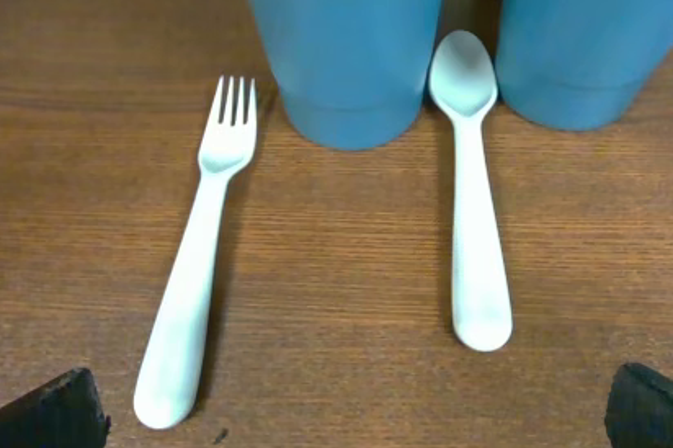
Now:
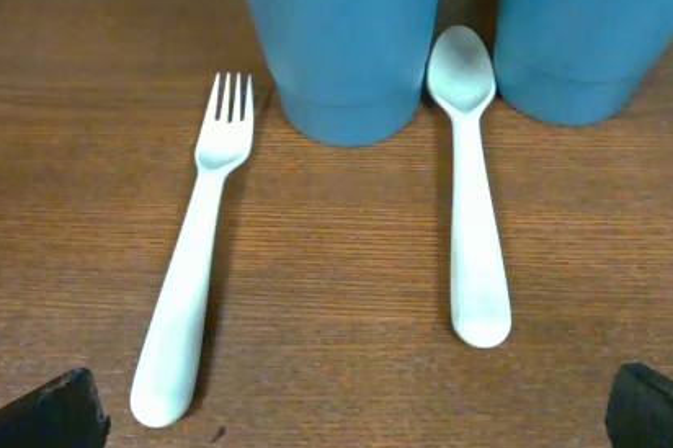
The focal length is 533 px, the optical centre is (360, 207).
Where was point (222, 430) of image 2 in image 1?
[225, 432]
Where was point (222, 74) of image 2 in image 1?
[226, 78]
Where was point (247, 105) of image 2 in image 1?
[250, 109]
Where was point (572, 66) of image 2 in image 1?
[573, 71]
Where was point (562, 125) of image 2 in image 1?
[563, 129]
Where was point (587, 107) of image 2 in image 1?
[588, 112]
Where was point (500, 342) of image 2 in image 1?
[501, 345]
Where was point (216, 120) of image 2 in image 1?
[219, 123]
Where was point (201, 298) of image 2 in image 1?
[204, 300]
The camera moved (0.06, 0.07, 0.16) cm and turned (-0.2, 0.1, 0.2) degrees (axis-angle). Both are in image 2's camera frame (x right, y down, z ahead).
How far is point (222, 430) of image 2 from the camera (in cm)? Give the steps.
Same point in image 1: (225, 432)
Lens distortion: small
With the camera's turn undone = (225, 432) rotated by (0.2, -0.1, -0.2) degrees = (225, 430)
Shift in x = 225 - 222 = 3 px, too small to triangulate
Estimated depth ≈ 18.6 cm
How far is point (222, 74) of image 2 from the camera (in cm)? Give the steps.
Same point in image 1: (226, 78)
Lens distortion: small
With the camera's turn undone = (226, 78) rotated by (0.2, -0.1, -0.2) degrees = (224, 76)
Shift in x = 224 - 222 = 2 px, too small to triangulate
Estimated depth ≈ 27.8 cm
